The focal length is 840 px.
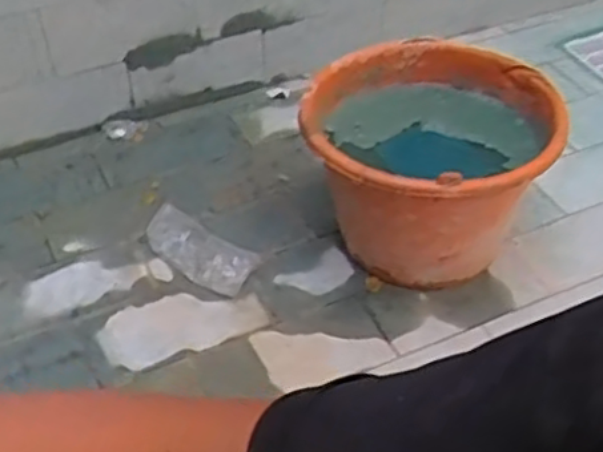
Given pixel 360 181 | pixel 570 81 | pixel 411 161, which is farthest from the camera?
pixel 570 81

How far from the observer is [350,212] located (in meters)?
0.90

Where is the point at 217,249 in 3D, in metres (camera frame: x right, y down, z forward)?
(-0.099, 0.027, 0.989)

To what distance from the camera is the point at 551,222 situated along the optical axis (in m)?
1.05

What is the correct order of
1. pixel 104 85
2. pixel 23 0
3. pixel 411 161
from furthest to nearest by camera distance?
pixel 104 85, pixel 23 0, pixel 411 161

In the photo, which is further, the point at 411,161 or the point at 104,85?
the point at 104,85

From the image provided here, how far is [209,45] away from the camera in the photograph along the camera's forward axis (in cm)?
117.5

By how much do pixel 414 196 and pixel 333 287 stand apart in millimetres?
196

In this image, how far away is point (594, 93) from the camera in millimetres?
1267

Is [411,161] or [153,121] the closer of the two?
[411,161]

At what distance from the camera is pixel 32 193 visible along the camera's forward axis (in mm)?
1096

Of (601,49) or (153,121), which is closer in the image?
(153,121)

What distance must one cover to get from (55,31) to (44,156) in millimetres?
170

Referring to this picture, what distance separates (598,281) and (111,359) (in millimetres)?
562

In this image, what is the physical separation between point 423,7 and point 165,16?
17.08 inches

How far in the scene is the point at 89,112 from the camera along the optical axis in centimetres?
115.3

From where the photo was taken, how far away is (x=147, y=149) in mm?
1187

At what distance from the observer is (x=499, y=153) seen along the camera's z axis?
0.94 m

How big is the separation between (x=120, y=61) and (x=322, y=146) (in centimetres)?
41.5

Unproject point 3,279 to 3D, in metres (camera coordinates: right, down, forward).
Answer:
(-0.343, 0.062, 0.976)

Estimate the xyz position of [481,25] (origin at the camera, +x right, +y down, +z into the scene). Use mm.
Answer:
(310, -346, 1435)

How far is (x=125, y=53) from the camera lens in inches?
44.32

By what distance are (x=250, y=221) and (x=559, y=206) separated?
0.39 metres
